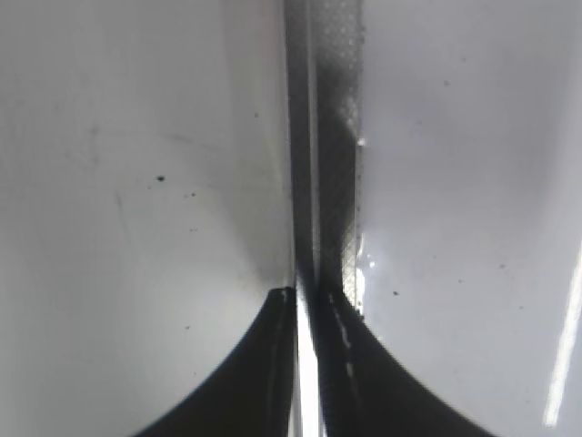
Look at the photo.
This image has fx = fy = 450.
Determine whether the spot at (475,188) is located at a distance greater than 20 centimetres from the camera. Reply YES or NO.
NO.

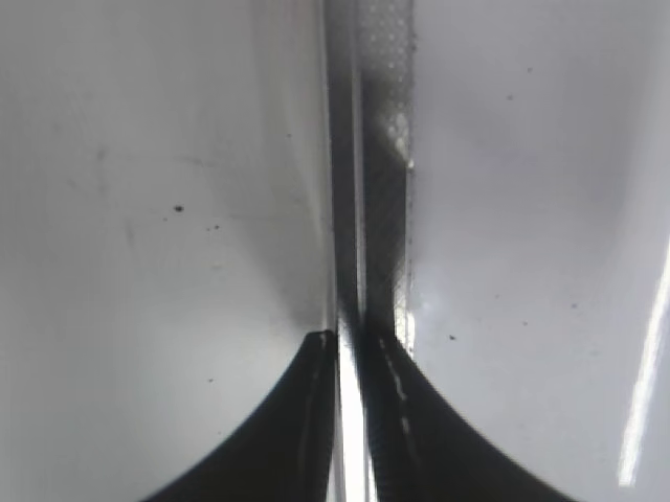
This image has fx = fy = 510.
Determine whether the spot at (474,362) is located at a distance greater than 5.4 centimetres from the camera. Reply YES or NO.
YES.

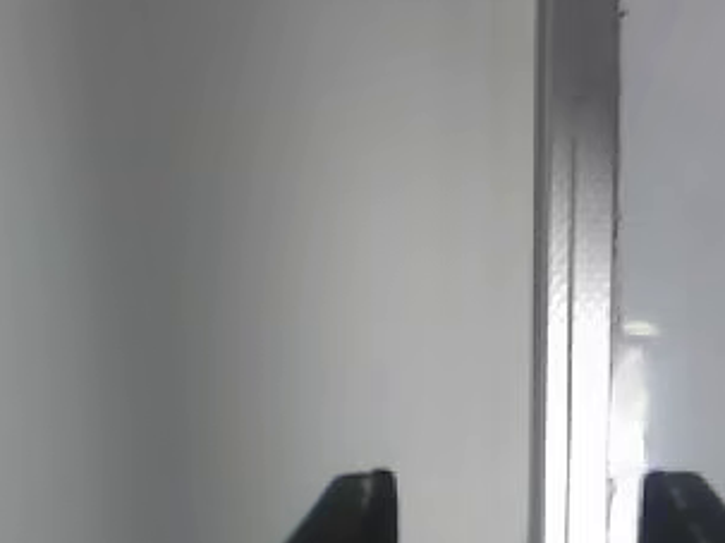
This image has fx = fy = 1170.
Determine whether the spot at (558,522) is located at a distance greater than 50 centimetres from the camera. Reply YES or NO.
NO.

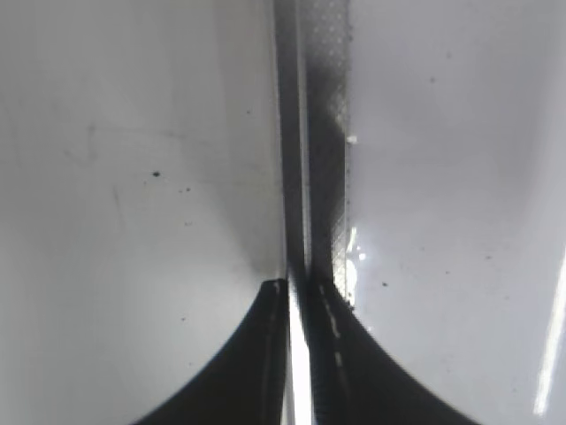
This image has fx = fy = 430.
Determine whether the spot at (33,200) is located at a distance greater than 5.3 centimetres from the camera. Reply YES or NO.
YES.

